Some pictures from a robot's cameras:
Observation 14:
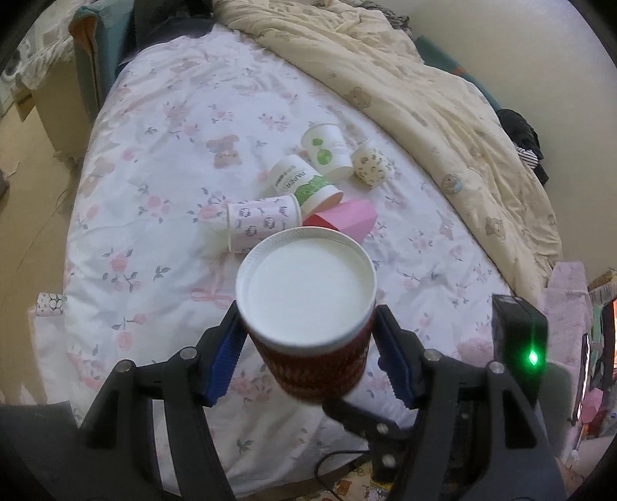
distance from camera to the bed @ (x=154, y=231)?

23.1 cm

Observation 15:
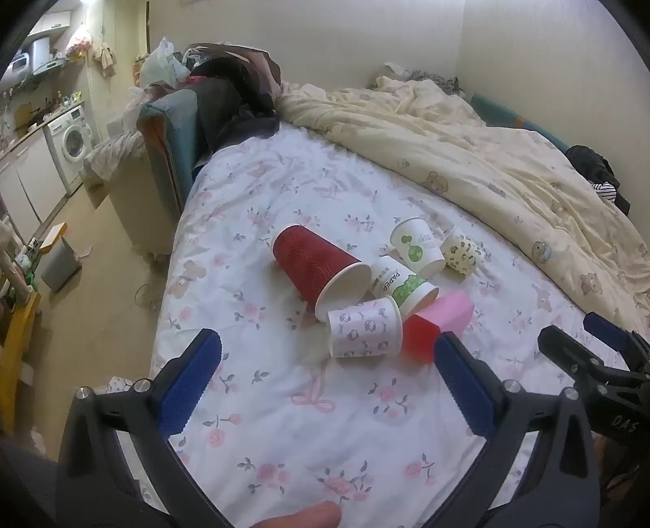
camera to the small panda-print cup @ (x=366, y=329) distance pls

24.0 cm

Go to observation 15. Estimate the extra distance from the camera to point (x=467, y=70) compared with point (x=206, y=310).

84.5 cm

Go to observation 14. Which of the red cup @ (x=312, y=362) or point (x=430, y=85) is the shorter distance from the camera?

The red cup @ (x=312, y=362)

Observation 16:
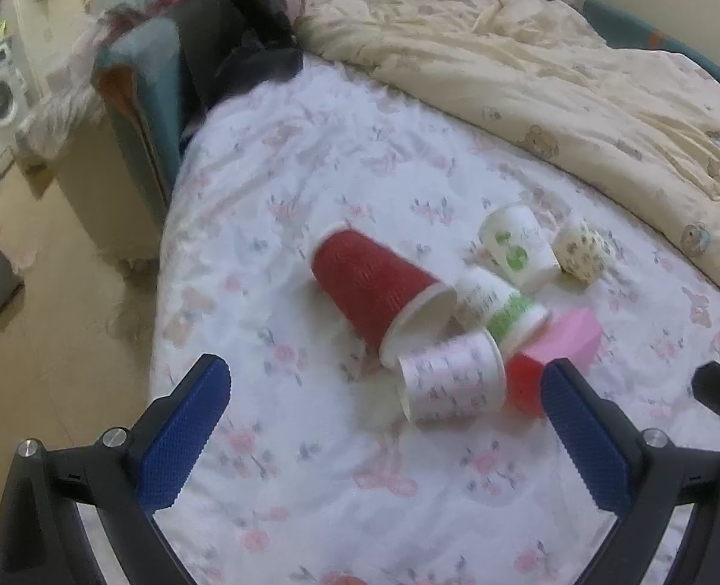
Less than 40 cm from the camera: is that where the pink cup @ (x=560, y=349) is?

Yep

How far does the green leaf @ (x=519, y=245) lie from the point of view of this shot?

34.2 cm

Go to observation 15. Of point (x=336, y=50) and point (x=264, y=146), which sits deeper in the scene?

Point (x=336, y=50)

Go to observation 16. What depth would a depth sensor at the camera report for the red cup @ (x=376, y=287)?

28.3 cm

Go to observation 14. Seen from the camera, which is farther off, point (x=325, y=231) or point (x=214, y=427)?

Point (x=214, y=427)

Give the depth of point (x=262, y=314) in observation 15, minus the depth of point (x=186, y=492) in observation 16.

7.3 cm

